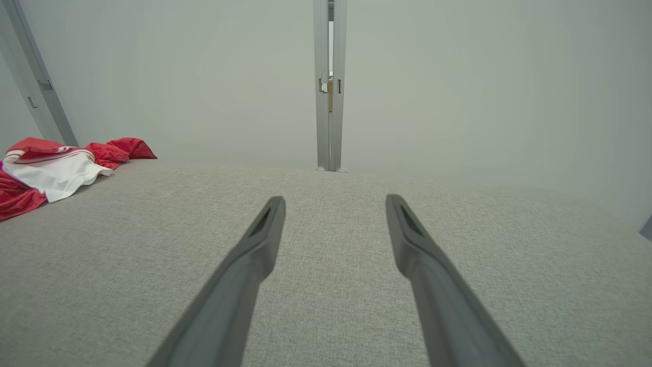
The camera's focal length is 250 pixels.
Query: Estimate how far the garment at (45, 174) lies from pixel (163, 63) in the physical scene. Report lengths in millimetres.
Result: Approximately 502 millimetres.
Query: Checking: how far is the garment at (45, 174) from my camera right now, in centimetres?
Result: Approximately 38.5 centimetres.
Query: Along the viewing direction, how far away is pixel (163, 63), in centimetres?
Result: Approximately 74.7 centimetres.
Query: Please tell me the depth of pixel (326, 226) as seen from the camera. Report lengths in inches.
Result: Approximately 12.6 inches.
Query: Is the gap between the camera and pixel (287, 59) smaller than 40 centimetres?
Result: No.
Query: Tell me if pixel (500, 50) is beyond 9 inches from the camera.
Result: Yes.
